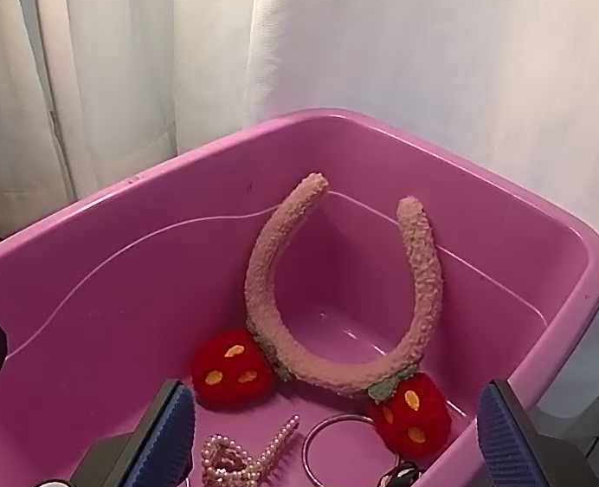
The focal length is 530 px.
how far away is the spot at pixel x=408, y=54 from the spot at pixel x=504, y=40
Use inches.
3.0 inches.
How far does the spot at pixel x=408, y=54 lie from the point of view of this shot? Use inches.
14.8 inches.
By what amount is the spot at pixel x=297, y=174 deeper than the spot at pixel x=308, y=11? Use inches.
2.6 inches.
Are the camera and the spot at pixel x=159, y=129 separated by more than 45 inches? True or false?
False.
